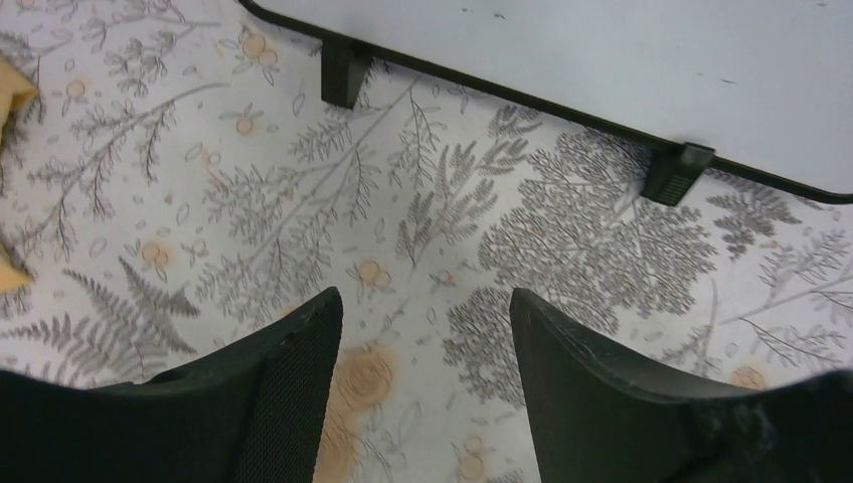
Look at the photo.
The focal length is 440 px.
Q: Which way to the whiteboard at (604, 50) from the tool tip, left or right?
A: That's right.
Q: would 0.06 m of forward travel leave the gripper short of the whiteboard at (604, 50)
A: Yep.
